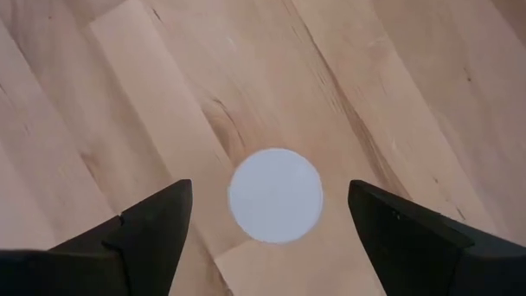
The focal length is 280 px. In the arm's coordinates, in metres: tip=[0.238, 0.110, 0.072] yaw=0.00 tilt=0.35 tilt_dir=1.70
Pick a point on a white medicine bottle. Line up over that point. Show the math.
White medicine bottle: pixel (274, 196)
Going straight down, the gripper lands at: (272, 180)
Gap right in the image ≈ 0.001 m
Gap up in the image ≈ -0.007 m
Image right, in the arm's axes = (cos(yaw), sin(yaw)) = (cos(0.00), sin(0.00)) = (1.000, 0.000)
Image up, in the arm's axes = (-sin(yaw), cos(yaw)) = (0.000, 1.000)
Move = gap right · image right + gap up · image up = 0.001 · (1.000, 0.000) + (-0.007) · (0.000, 1.000) = (0.001, -0.007) m
New position = tip + move = (0.238, 0.110) + (0.001, -0.007) = (0.239, 0.103) m
Distance to move = √(0.001² + (-0.007)²) = 0.007 m
Already lined up (within 0.02 m)? 0.007 < 0.02, so yes
